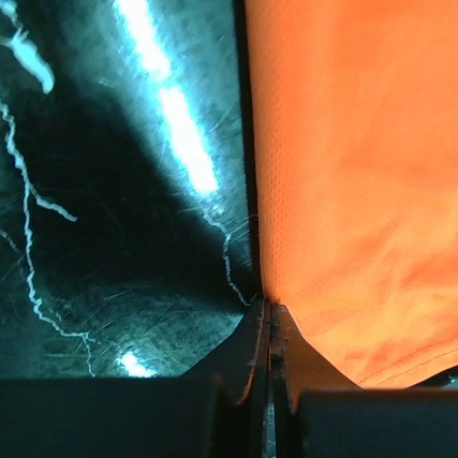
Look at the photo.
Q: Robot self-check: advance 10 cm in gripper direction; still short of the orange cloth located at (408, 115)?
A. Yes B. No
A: B
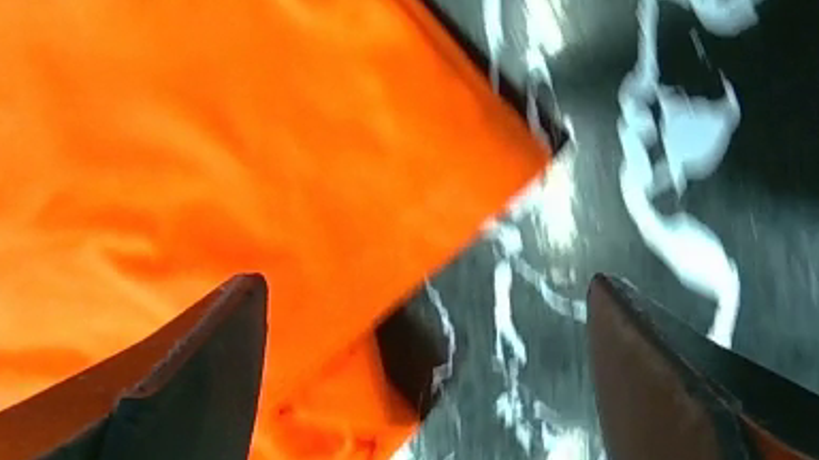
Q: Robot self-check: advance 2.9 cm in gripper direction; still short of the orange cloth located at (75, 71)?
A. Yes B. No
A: A
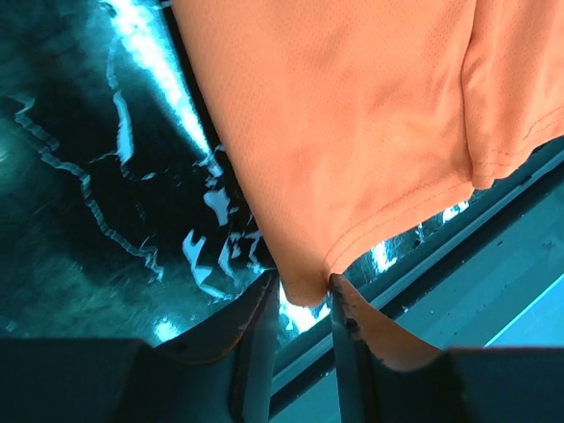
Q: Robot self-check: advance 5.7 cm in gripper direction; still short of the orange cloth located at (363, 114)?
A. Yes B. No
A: B
